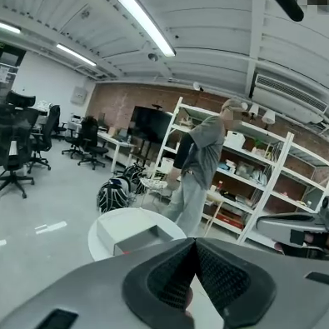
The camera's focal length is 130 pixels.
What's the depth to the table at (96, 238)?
0.45 m
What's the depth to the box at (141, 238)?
0.49 m
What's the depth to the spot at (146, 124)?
2.71 m
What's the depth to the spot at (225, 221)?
1.77 m
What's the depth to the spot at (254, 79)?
1.63 m
